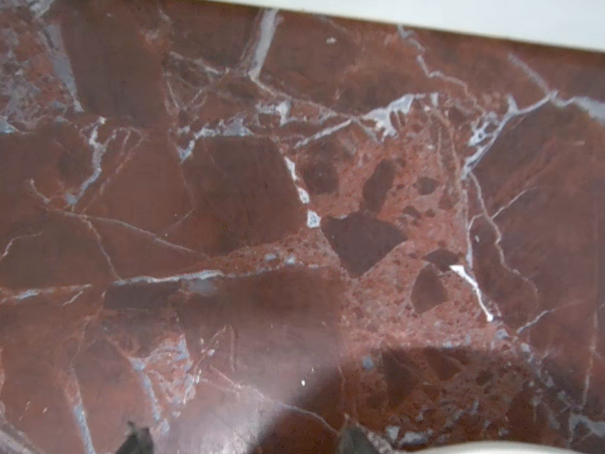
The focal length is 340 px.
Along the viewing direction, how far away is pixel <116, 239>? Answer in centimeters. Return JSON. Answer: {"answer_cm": 12.3}
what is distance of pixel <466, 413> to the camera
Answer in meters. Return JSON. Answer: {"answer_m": 0.149}
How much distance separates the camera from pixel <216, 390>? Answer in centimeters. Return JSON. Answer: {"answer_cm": 13.1}
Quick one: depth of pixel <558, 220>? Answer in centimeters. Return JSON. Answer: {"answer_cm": 15.4}
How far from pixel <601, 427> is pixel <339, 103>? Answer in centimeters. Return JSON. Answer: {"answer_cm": 16.6}
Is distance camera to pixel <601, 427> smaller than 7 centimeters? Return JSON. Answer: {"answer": false}
